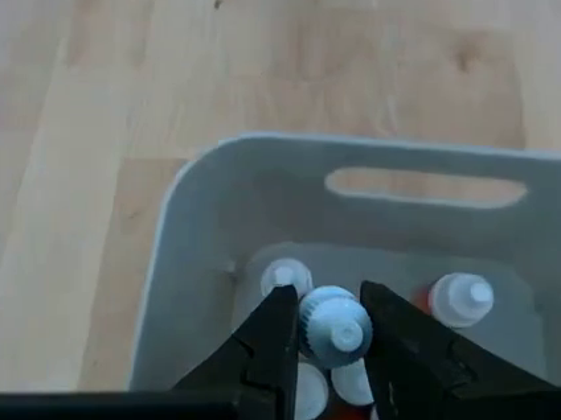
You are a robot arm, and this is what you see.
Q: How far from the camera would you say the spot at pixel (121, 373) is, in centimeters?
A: 17.2 centimeters
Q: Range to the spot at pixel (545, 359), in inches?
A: 6.3 inches
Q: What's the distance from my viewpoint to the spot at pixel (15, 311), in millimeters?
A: 183 millimeters
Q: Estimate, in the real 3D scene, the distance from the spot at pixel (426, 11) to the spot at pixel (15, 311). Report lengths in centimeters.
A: 24.8 centimeters
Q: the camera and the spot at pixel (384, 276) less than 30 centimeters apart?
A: yes
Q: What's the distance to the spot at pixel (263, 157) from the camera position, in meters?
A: 0.123 meters
